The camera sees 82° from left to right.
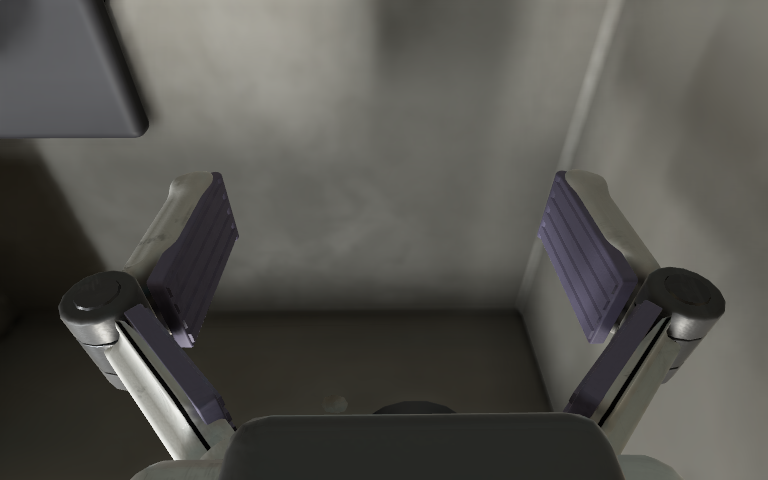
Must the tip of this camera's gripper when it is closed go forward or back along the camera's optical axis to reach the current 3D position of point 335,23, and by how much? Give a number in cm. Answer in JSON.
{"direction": "forward", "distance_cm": 5.7}

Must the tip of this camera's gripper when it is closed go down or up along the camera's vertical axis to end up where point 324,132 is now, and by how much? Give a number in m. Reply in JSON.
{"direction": "up", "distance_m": 0.044}

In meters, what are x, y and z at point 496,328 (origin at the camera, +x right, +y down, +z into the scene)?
(0.080, 0.063, 0.311)

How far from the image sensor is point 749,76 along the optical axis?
0.12 meters

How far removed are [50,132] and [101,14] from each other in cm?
6.6

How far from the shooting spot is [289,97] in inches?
8.43

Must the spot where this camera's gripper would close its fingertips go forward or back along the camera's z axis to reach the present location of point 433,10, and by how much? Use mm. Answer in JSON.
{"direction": "forward", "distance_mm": 54}

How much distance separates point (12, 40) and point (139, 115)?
5.2 centimetres

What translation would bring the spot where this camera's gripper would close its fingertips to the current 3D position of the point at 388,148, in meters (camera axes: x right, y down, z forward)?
(0.001, -0.037, 0.098)

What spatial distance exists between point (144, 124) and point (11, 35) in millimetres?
57

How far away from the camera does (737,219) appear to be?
128 mm

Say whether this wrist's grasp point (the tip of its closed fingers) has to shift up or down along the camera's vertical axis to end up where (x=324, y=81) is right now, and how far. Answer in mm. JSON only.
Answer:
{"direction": "up", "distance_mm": 64}

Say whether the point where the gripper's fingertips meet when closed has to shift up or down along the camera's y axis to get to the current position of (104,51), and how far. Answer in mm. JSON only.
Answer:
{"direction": "up", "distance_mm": 68}

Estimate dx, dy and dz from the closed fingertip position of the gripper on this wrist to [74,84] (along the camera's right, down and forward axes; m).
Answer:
(-0.138, -0.057, 0.058)

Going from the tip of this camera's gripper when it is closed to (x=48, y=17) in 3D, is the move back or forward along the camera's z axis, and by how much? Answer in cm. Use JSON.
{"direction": "forward", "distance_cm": 4.0}

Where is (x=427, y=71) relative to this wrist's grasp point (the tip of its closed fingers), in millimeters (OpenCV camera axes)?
(19, -68, 71)

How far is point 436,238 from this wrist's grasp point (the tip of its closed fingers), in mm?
144

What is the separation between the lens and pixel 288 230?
27.0cm

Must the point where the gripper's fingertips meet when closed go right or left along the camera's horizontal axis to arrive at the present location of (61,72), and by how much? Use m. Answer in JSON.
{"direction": "left", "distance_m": 0.141}

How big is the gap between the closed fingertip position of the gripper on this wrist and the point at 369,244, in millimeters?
143
